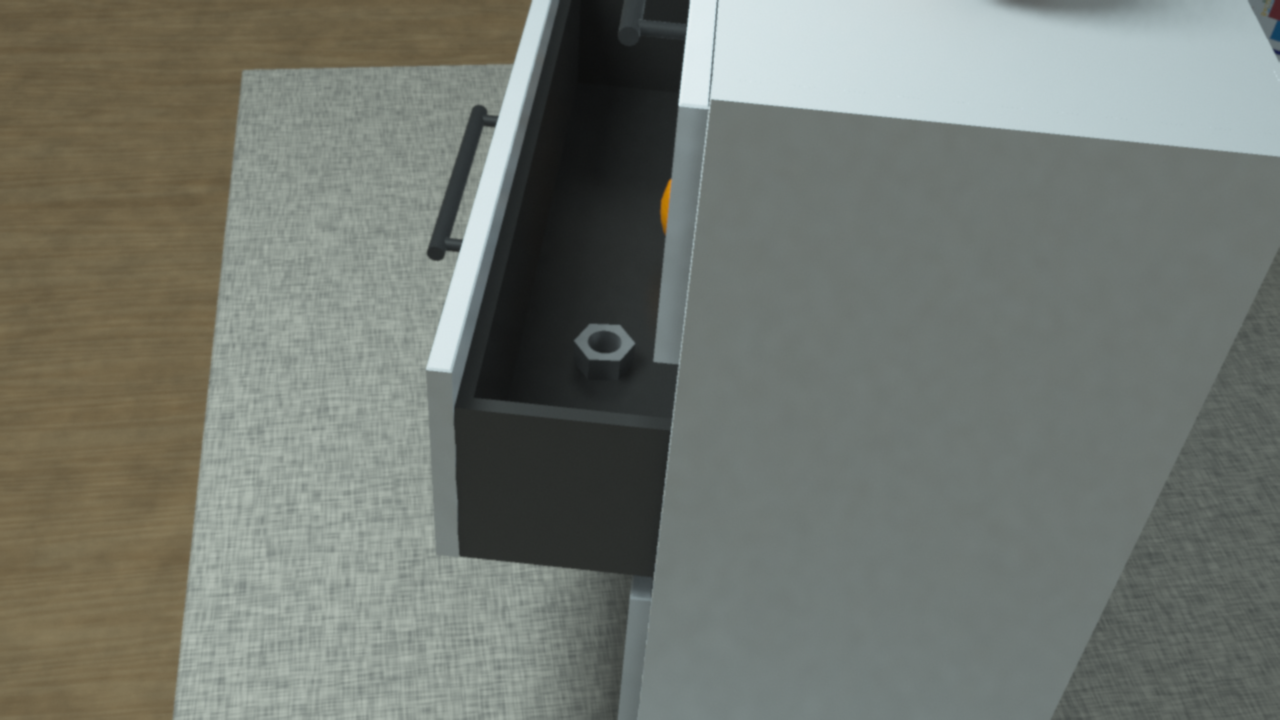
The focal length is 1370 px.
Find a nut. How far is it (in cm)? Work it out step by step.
Pixel: (601, 361)
Edge pixels: (574, 351), (633, 353)
Size in pixels = sqrt((633 - 574)^2 + (353 - 351)^2) = 59 px
Physical size ≈ 3.5 cm
Distance from the camera = focal length * physical size / size in pixels = 1370 * 3.5 / 59 = 81.3 cm
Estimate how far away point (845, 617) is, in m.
0.697
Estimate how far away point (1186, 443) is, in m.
1.073
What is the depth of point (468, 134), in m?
0.887
